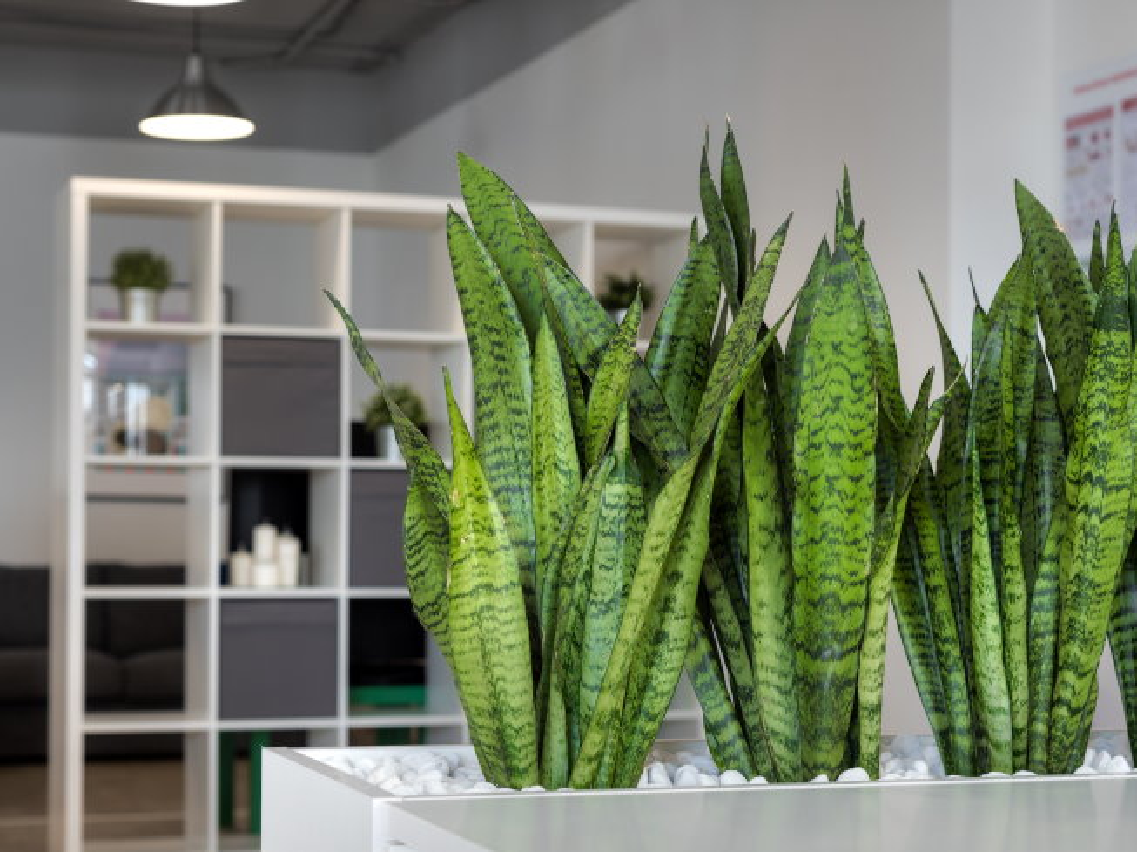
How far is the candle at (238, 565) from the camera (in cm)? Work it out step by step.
Endpoints: (240, 548), (240, 587)
Real size ≈ 10.2 cm
Size in pixels = 587 - 548 = 39 px
Focal length ≈ 1800 px
Depth = focal length * real size / size in pixels = 1800 * 10.2 / 39 = 470.8 cm
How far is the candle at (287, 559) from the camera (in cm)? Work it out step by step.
Endpoints: (289, 531), (289, 587)
Real size ≈ 14.6 cm
Size in pixels = 587 - 531 = 56 px
Depth = focal length * real size / size in pixels = 1800 * 14.6 / 56 = 469.3 cm
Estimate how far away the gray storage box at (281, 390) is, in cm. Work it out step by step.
Endpoints: (280, 337), (280, 457)
Real size ≈ 30.2 cm
Size in pixels = 457 - 337 = 120 px
Depth = focal length * real size / size in pixels = 1800 * 30.2 / 120 = 453.0 cm
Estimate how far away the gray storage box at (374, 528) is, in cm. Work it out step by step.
Endpoints: (379, 469), (376, 587)
Real size ≈ 30.5 cm
Size in pixels = sqrt((379 - 376)^2 + (587 - 469)^2) = 118 px
Depth = focal length * real size / size in pixels = 1800 * 30.5 / 118 = 465.3 cm
